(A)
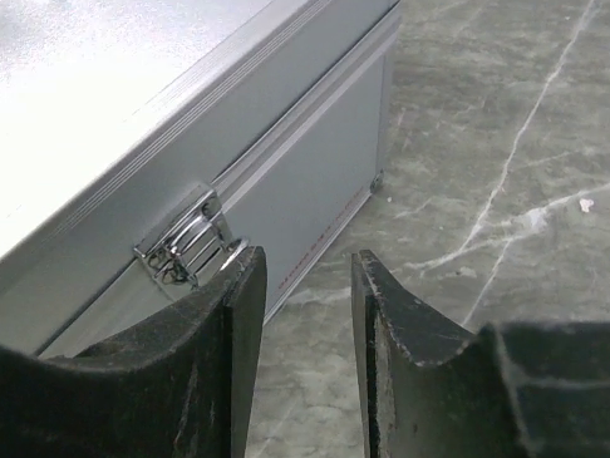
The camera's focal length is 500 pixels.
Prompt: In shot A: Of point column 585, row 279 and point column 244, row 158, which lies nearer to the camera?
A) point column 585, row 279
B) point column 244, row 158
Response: B) point column 244, row 158

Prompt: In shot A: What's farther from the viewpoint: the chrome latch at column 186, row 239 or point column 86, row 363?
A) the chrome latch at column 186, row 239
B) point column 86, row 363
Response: A) the chrome latch at column 186, row 239

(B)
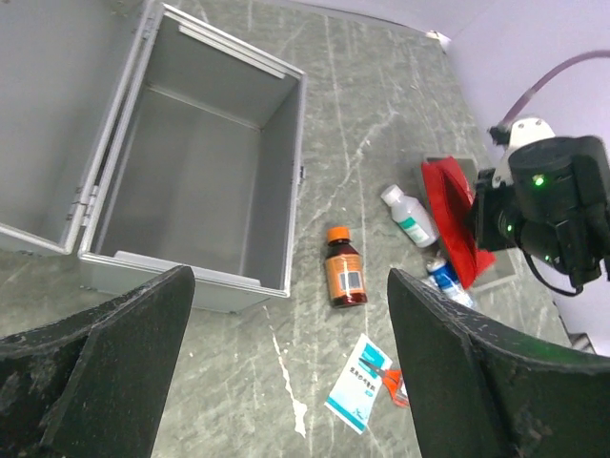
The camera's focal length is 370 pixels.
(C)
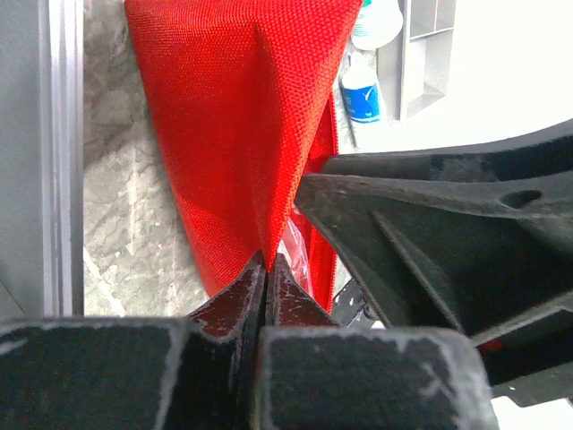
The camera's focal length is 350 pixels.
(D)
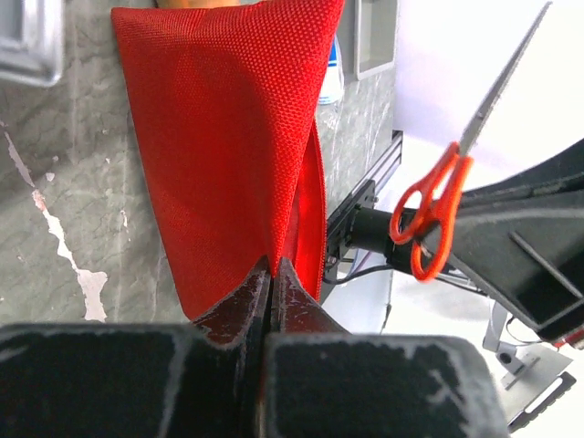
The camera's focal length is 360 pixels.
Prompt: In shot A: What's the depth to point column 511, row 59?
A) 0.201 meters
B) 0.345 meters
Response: B) 0.345 meters

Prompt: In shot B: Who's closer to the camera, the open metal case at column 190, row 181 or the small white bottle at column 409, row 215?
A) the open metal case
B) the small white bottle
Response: A) the open metal case

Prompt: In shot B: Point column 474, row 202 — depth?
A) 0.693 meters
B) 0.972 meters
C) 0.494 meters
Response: C) 0.494 meters

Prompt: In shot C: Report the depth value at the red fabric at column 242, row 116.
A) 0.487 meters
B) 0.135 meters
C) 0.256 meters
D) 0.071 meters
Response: B) 0.135 meters

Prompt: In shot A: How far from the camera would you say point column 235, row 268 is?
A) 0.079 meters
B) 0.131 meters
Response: B) 0.131 meters

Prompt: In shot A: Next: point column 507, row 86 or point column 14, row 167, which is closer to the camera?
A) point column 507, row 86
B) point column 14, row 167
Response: B) point column 14, row 167

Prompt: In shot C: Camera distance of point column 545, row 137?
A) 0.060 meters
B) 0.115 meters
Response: B) 0.115 meters

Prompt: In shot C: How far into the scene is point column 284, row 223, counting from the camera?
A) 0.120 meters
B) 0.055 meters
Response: A) 0.120 meters

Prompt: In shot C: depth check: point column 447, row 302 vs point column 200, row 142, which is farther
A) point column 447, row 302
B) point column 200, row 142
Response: B) point column 200, row 142

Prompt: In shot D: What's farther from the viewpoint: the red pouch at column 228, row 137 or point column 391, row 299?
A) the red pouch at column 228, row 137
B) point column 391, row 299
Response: B) point column 391, row 299

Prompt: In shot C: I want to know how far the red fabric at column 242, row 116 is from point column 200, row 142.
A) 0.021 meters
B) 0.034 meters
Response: B) 0.034 meters

